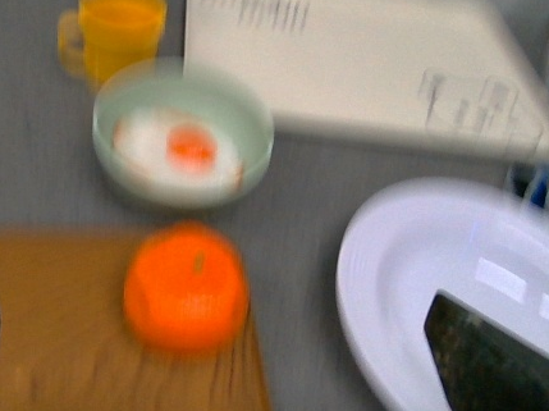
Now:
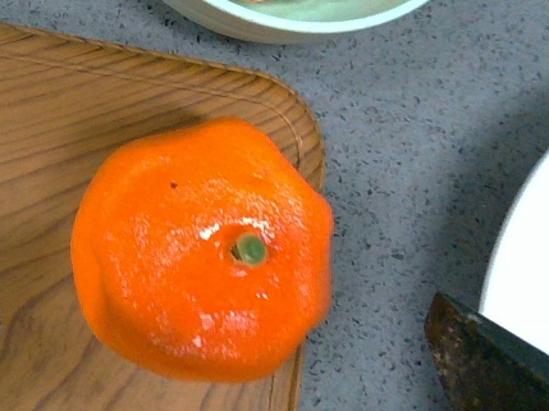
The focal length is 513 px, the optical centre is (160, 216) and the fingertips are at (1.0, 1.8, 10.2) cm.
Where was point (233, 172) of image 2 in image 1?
[186, 238]
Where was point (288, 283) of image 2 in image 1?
[220, 276]
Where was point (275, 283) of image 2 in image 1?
[214, 277]
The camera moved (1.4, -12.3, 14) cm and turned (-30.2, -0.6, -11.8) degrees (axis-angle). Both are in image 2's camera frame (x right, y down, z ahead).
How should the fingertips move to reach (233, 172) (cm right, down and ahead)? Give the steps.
Match in image 1: (186, 238)
Lens distortion: small
Without the rotation = (186, 238) rotated by (30.2, 0.6, 11.8) degrees = (220, -45)
Disparity in y = -45 - 172 = -217 px
Pixels from centre = -45 - 216 = -261 px
Depth = (focal length * move down - pixels from centre * move ahead) / disparity = (513 * (-12.3) - (-261) * 14) / (-217) = (-6309.9 - (-3654)) / (-217) = -2655.9 / (-217) = 12.2 cm
Right of the camera = (x - centre x) * depth / focal length = (233 - 160) * 12.2 / 513 = 1.7 cm
Down from the camera = (y - centre y) * depth / focal length = (172 - 216) * 12.2 / 513 = -1.0 cm
From the fingertips = (right, down, depth) - fingertips = (1.7, -1.0, 12.2) - (1.0, 1.8, 10.2) = (0.7, -2.8, 2.0) cm
Between the fingers? no
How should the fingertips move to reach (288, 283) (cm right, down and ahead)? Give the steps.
Match in image 1: (220, 276)
Lens distortion: small
Without the rotation = (220, 276) rotated by (30.2, 0.6, 11.8) degrees = (246, 8)
Disparity in y = 8 - 283 = -275 px
Pixels from centre = 8 - 216 = -208 px
Depth = (focal length * move down - pixels from centre * move ahead) / disparity = (513 * (-12.3) - (-208) * 14) / (-275) = (-6309.9 - (-2912)) / (-275) = -3397.9 / (-275) = 12.4 cm
Right of the camera = (x - centre x) * depth / focal length = (288 - 160) * 12.4 / 513 = 3.1 cm
Down from the camera = (y - centre y) * depth / focal length = (283 - 216) * 12.4 / 513 = 1.6 cm
From the fingertips = (right, down, depth) - fingertips = (3.1, 1.6, 12.4) - (1.0, 1.8, 10.2) = (2.1, -0.2, 2.2) cm
Between the fingers? no
